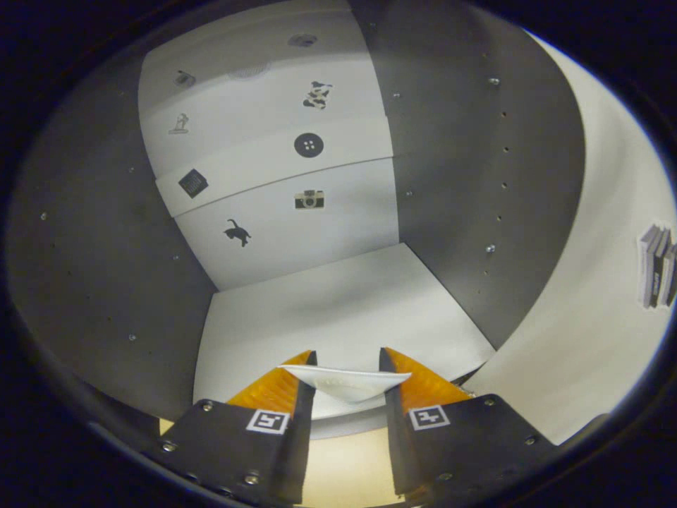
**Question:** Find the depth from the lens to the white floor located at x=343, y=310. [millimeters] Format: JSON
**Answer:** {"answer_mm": 271}

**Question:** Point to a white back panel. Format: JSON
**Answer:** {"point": [287, 226]}

